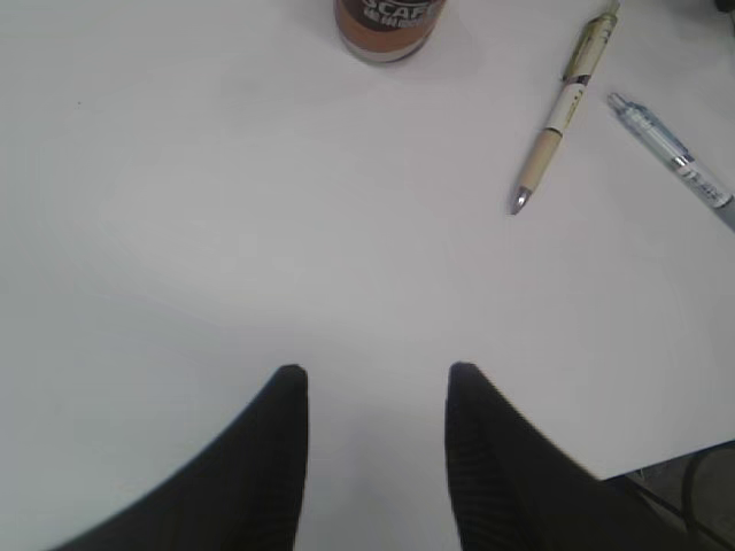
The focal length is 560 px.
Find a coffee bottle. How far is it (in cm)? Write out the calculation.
Location: (381, 31)
Edges: (340, 30), (431, 30)
Span in the image = 431 - 340 = 91 px
True span ~ 5.1 cm
Depth = focal length * true span / span in the image = 560 * 5.1 / 91 = 31.4 cm
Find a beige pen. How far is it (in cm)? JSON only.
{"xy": [598, 31], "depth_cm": 34.0}
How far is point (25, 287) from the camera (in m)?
0.29
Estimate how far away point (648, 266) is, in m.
0.34
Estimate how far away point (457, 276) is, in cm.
32.4
